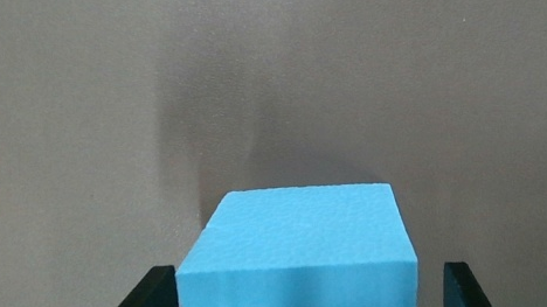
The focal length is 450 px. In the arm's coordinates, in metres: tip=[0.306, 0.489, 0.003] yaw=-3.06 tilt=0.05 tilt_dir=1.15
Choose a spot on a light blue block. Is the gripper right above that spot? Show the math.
Light blue block: at (297, 280)
Where the gripper would land: (310, 271)
Error right in the image ≈ 0.001 m
Error up in the image ≈ 0.025 m
Image right, in the arm's axes = (cos(yaw), sin(yaw)) = (cos(-3.06), sin(-3.06)) = (-0.997, -0.082)
Image up, in the arm's axes = (-sin(yaw), cos(yaw)) = (0.082, -0.997)
Move = error right × image right + error up × image up = 0.001 × (-0.997, -0.082) + 0.025 × (0.082, -0.997) = (0.001, -0.025) m
New position = tip + move = (0.306, 0.489) + (0.001, -0.025) = (0.307, 0.464) m
Length of the move = √(0.001² + (-0.025)²) = 0.025 m
Lined up (within 0.02 m)? 0.025 ≥ 0.02, so no
